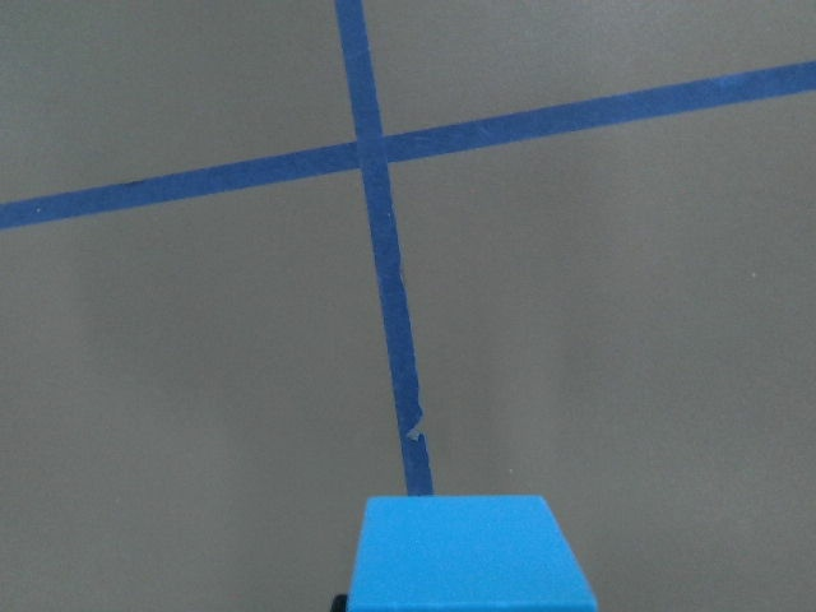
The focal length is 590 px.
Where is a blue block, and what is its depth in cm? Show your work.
Position in the image: (431, 553)
Edges: (357, 553), (571, 553)
Span in the image = 571 - 357 = 214 px
Real span ≈ 4.0 cm
Distance = focal length * real span / span in the image = 590 * 4.0 / 214 = 11.0 cm
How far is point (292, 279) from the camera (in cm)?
22.4
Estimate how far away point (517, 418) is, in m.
0.22
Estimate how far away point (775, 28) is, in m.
0.20
